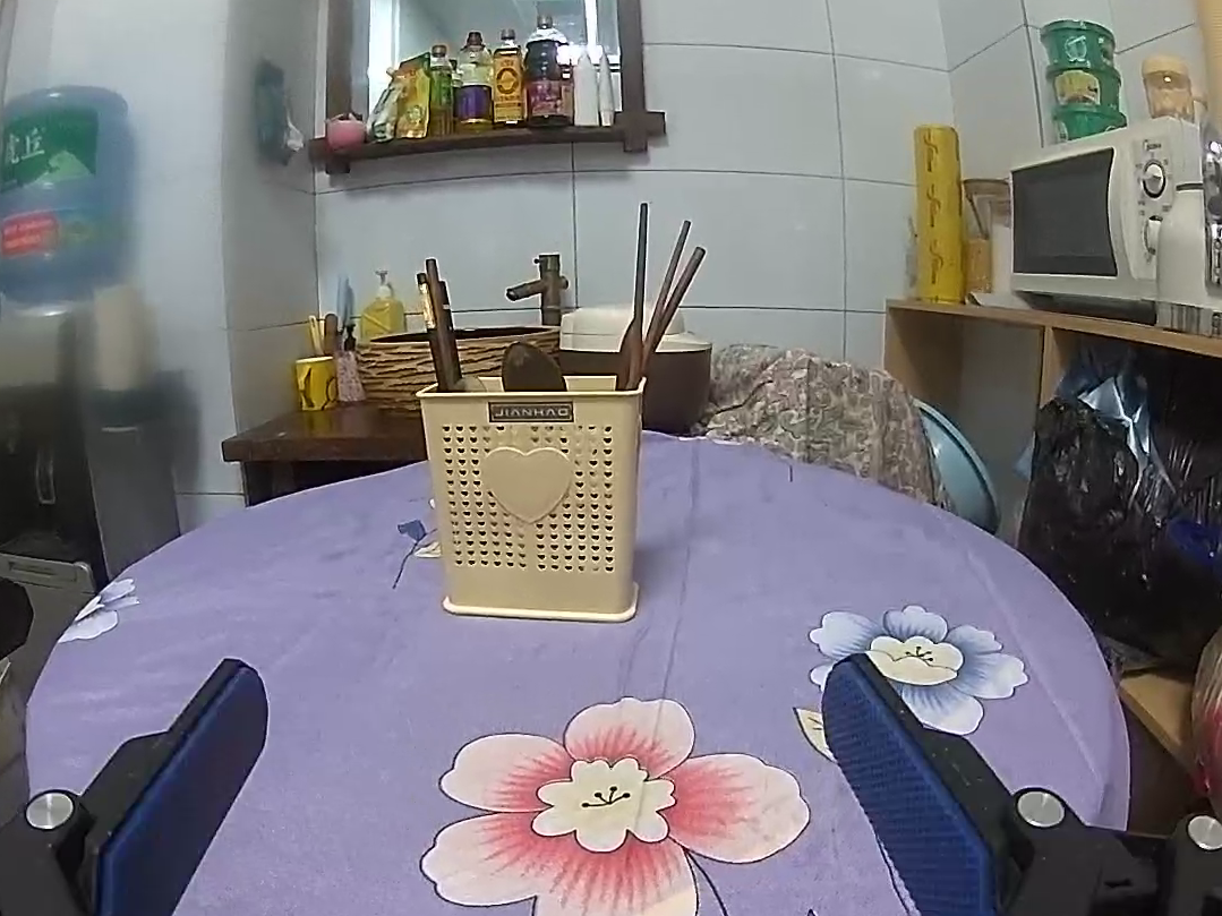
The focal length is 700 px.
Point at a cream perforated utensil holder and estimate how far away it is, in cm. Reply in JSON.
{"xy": [532, 477], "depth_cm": 43.4}
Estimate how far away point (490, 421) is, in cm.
42.9
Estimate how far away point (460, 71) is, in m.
1.294
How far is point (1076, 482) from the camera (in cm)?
64.3
